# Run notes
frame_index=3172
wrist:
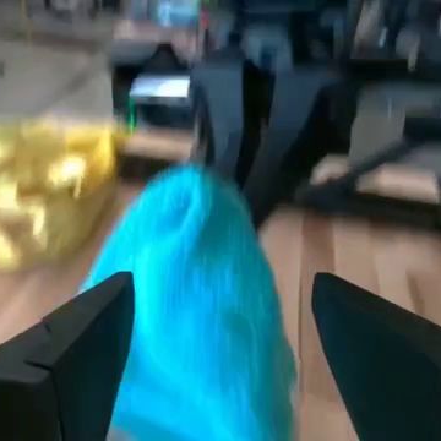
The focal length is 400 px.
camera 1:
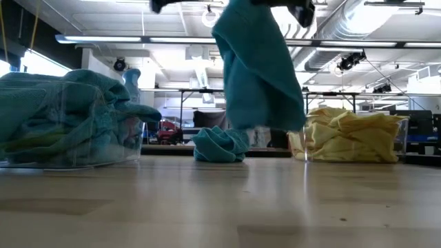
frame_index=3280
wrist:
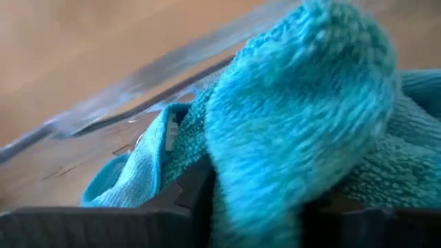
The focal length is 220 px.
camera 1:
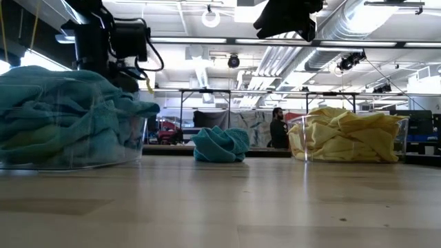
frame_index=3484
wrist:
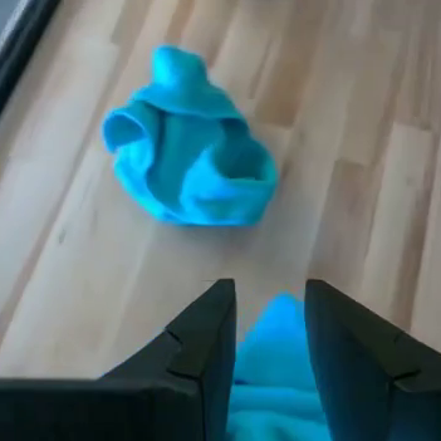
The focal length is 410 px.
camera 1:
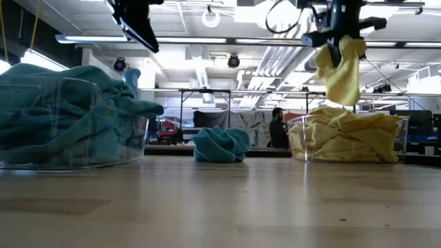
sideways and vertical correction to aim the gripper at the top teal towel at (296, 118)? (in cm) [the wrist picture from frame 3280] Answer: right: 1.3cm, up: 3.4cm
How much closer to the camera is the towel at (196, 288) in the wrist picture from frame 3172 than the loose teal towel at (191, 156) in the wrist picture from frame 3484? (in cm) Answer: 18.3cm
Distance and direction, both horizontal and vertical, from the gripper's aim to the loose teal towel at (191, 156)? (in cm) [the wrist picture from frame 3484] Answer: left: 4.7cm, up: 0.1cm
